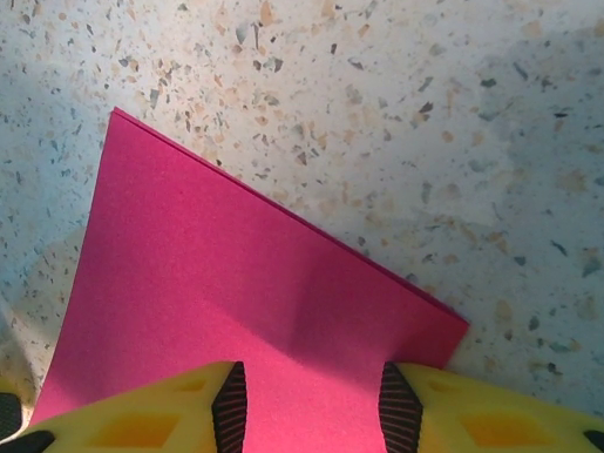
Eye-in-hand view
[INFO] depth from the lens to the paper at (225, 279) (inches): 4
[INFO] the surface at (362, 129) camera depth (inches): 3
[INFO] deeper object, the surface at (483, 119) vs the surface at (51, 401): surface at (51, 401)
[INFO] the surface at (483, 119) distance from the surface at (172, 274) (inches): 3
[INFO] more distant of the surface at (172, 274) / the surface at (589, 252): surface at (172, 274)
